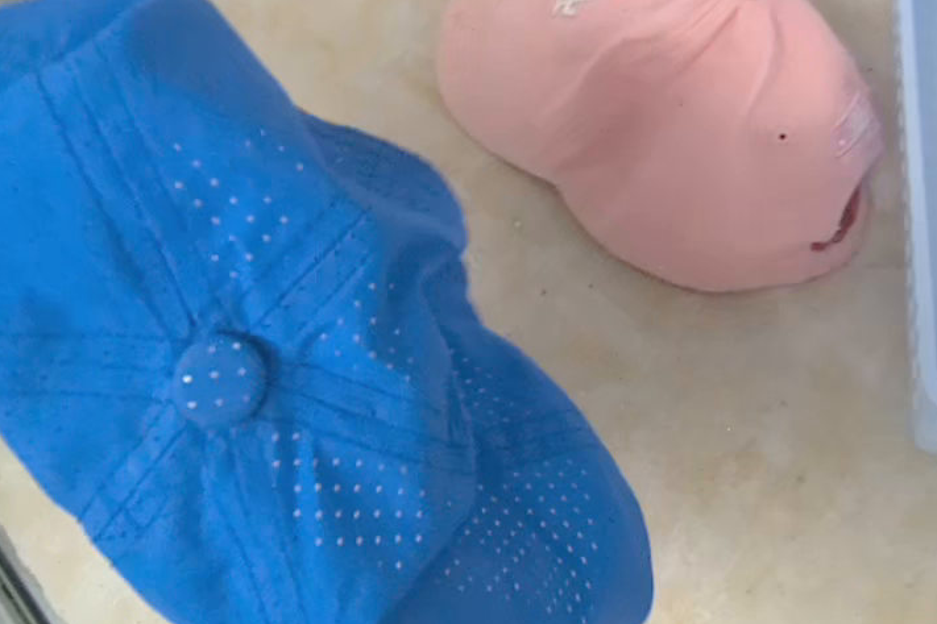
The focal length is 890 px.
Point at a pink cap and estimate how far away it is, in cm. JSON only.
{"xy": [650, 70], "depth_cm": 42.5}
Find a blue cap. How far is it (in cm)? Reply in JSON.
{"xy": [175, 267], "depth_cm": 14.5}
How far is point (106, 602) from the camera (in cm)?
44.9
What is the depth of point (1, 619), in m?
0.45
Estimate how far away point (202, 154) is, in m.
0.14
